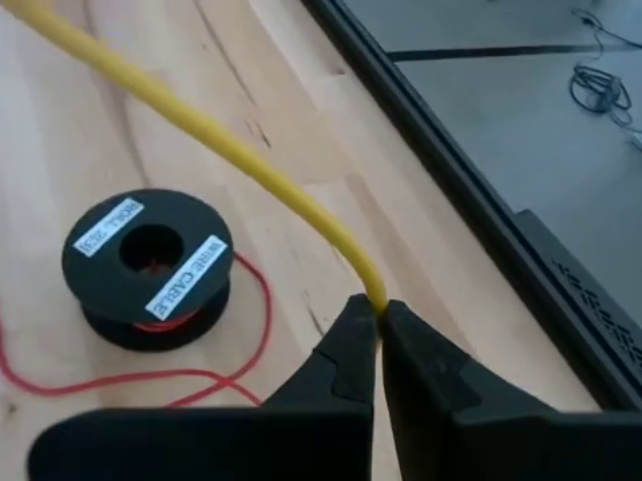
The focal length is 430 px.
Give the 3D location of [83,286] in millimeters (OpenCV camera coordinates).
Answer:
(-92, 18, 170)

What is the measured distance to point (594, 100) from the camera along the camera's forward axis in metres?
2.07

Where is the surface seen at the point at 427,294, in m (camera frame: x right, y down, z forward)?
(0.061, 0.031, 0.246)

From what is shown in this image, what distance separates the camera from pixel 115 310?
6.57 inches

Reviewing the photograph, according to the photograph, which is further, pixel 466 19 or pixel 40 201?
pixel 466 19

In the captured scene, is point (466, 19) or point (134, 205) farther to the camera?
point (466, 19)

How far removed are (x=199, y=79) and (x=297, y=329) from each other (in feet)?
0.65

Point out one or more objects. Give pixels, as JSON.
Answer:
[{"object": "yellow cord", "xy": [367, 270]}]

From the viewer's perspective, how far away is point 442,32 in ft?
6.88

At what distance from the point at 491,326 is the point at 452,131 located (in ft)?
5.08

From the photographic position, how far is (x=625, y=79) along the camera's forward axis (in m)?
2.29

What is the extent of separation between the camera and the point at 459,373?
0.07 metres

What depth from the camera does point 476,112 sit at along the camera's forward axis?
1769 millimetres

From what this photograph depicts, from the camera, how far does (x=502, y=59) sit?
2088 mm

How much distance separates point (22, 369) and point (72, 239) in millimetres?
57

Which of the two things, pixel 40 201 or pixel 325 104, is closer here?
pixel 40 201

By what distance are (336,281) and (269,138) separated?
4.44 inches

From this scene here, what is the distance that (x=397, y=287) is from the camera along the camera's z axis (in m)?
0.24
